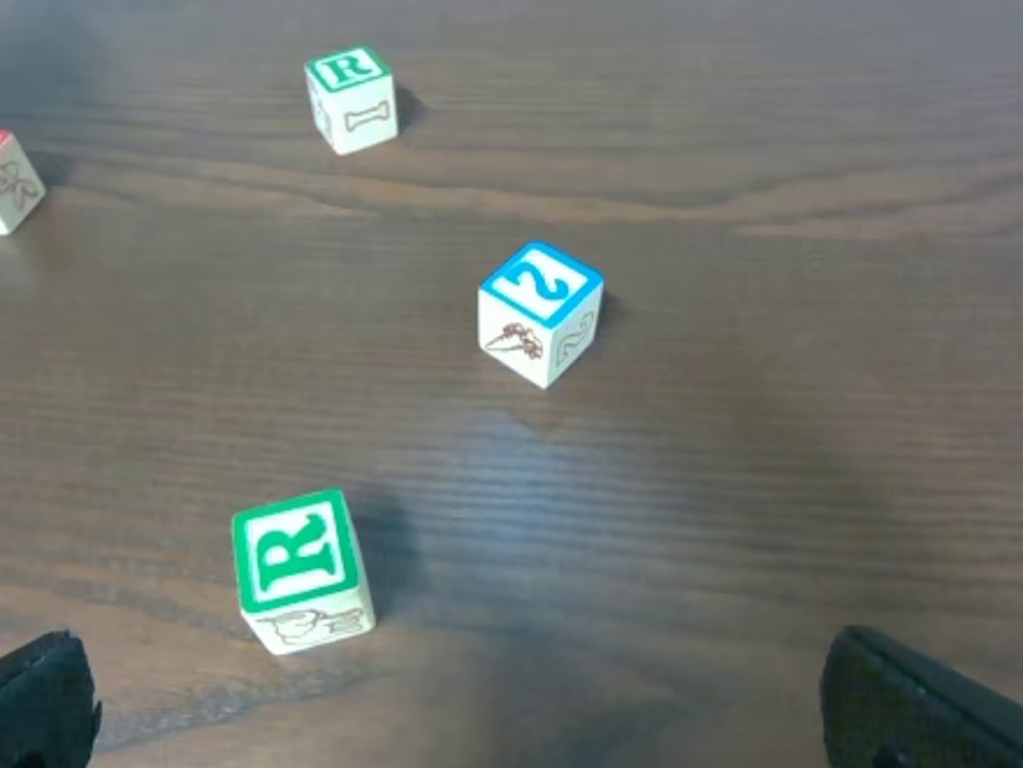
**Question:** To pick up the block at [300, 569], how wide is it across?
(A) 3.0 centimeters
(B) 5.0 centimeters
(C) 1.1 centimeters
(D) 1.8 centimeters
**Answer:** (A) 3.0 centimeters

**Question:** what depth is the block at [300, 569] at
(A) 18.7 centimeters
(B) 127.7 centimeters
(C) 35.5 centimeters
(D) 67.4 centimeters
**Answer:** (A) 18.7 centimeters

